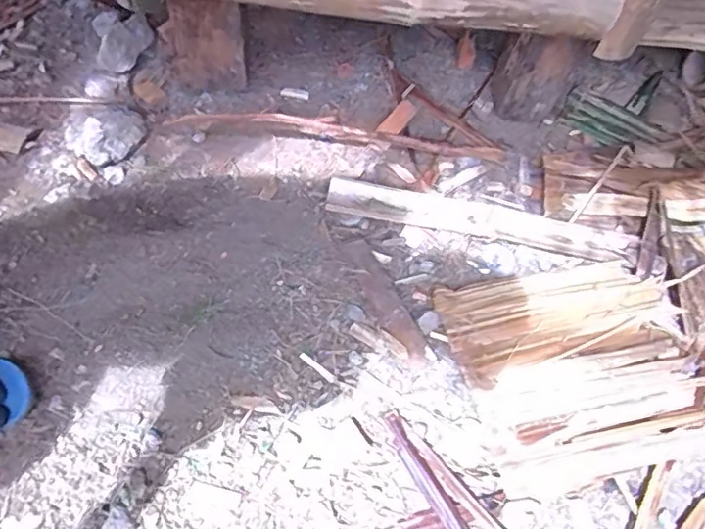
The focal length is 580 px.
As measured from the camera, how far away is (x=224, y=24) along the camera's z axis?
99.2 cm

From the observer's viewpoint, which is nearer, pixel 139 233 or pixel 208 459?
pixel 208 459

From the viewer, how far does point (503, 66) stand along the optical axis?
1.164 m

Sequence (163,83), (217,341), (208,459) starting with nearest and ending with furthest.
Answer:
(208,459) < (217,341) < (163,83)

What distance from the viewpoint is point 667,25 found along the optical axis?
1.004m

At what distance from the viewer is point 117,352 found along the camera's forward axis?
0.893 meters

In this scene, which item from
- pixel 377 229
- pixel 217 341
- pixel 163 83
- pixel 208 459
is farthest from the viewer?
pixel 163 83

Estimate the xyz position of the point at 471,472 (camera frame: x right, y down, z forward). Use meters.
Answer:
(0.174, 0.304, 0.842)

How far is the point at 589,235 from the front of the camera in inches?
42.33

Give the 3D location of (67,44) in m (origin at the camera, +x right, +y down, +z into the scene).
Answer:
(-0.594, -0.458, 1.200)

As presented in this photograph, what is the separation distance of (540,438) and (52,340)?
75.8 centimetres

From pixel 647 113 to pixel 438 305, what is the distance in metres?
0.781

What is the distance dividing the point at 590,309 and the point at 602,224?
22.3 centimetres

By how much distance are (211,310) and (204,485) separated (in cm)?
27.4

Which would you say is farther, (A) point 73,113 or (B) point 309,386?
(A) point 73,113

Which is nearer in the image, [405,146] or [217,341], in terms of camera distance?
[217,341]

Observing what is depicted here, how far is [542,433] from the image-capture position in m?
0.862

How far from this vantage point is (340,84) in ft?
4.023

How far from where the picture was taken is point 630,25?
0.948 m

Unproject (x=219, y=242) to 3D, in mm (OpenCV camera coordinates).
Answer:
(-231, -38, 1004)

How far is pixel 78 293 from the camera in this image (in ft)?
3.093

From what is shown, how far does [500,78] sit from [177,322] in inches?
31.30

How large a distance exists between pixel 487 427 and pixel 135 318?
1.888ft
